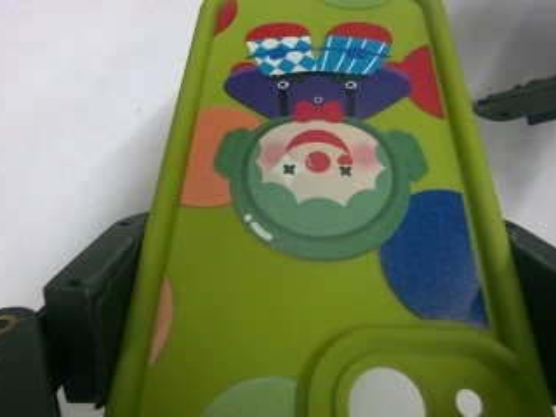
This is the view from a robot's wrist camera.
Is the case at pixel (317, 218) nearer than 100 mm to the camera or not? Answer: Yes.
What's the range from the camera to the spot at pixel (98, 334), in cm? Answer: Around 6.0 cm.
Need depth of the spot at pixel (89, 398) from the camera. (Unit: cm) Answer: Around 6.2 cm.
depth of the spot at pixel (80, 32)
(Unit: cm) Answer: Around 20.3 cm.
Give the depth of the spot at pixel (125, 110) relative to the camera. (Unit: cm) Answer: Around 18.4 cm.
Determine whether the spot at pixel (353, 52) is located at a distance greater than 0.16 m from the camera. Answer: No.
